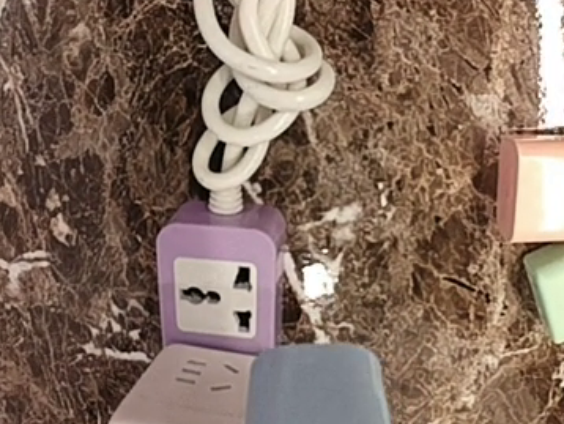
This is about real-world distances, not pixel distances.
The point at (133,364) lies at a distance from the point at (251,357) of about 89 mm.
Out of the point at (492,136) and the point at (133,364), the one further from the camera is the point at (133,364).
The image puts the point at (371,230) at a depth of 232 mm.
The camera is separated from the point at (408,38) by 205 mm.
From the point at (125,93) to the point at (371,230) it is 123 mm.
